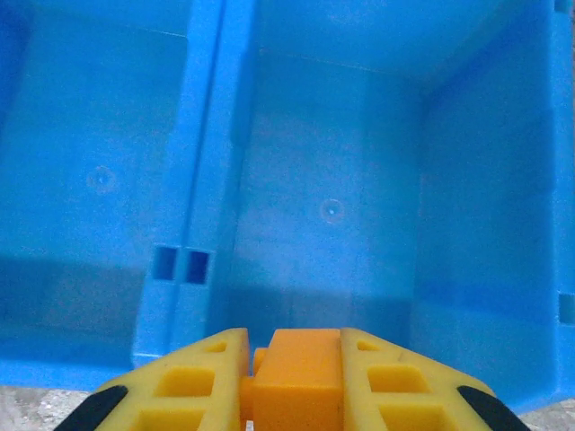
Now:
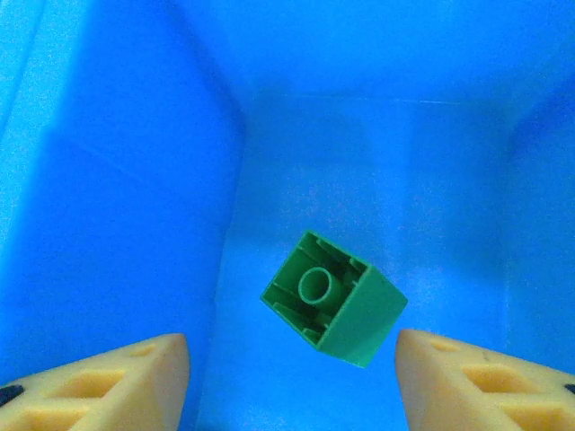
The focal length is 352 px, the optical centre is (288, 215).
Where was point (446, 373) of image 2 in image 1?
on the gripper
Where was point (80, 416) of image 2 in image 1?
on the gripper
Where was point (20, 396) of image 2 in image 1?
on the gripper
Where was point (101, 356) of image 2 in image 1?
on the gripper
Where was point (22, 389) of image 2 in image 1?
on the gripper
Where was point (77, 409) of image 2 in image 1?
on the gripper
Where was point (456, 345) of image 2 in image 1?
on the gripper
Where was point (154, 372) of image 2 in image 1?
on the gripper
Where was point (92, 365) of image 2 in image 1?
on the gripper
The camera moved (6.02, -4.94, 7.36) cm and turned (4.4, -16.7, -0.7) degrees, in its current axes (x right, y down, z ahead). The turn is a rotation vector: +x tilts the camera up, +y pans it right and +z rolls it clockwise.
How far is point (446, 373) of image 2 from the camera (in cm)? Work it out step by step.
Match in image 1: it moves with the camera, so can't triangulate
Estimated depth ≈ 6.7 cm
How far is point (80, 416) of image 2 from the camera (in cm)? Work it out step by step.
Match in image 1: it moves with the camera, so can't triangulate
Estimated depth ≈ 5.7 cm
